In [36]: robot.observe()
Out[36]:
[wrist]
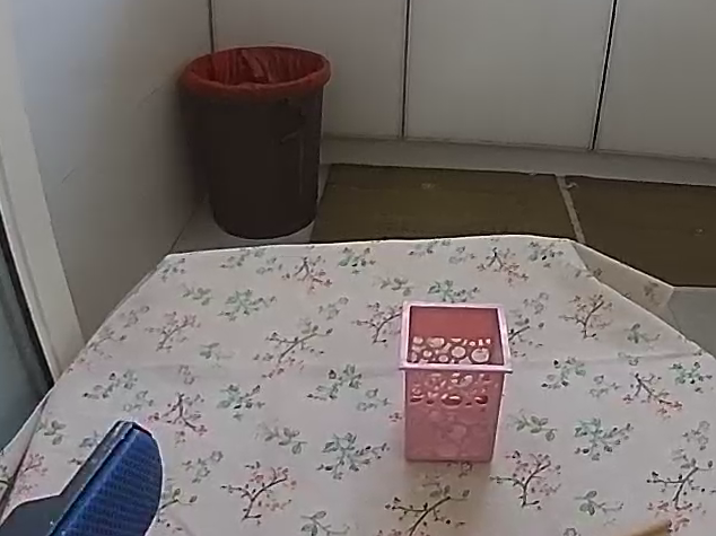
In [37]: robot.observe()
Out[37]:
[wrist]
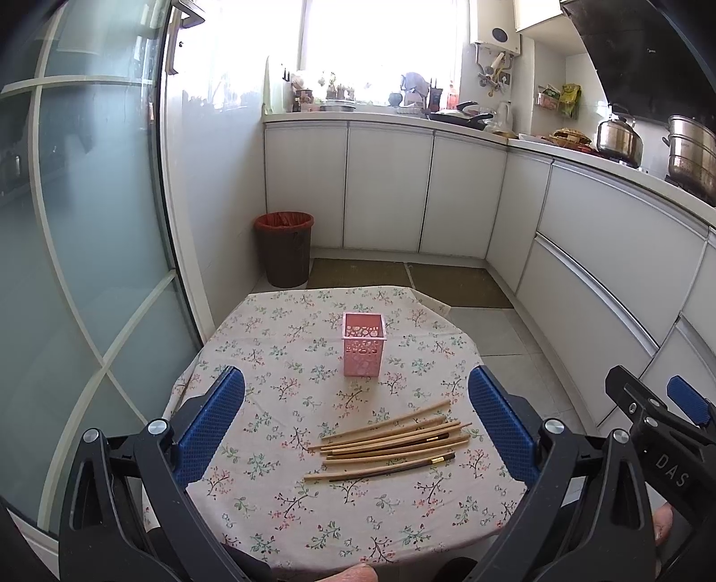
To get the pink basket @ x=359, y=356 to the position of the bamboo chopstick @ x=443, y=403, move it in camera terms 15.4 centimeters to the right, 8.8 centimeters down and 2.5 centimeters back.
